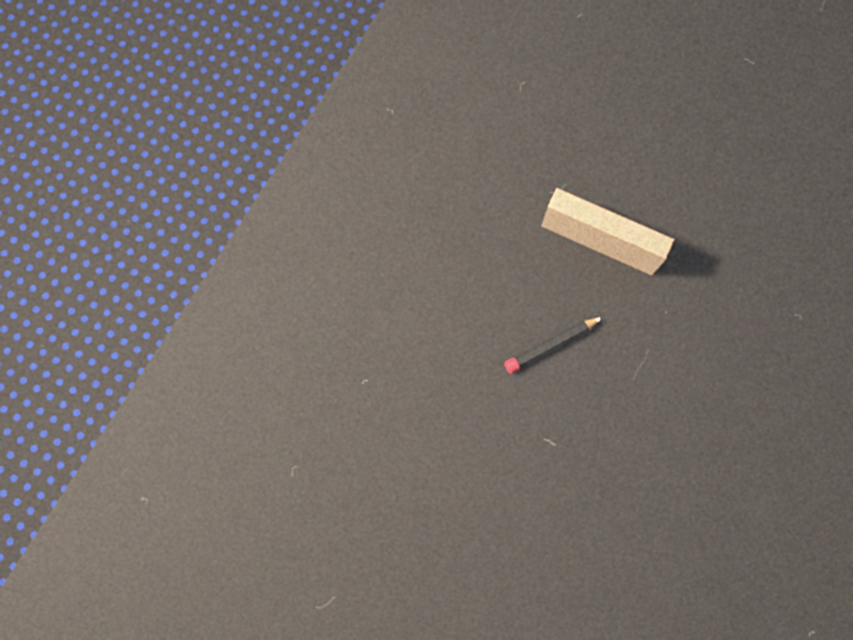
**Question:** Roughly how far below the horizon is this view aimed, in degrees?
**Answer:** approx. 76°

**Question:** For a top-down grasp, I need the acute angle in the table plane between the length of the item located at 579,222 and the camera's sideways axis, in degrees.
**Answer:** approx. 26°

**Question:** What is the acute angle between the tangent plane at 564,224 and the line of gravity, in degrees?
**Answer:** approx. 0°

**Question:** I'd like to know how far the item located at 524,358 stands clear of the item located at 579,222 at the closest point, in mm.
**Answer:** approx. 55 mm

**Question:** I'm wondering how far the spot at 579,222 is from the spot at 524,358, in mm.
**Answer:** approx. 119 mm

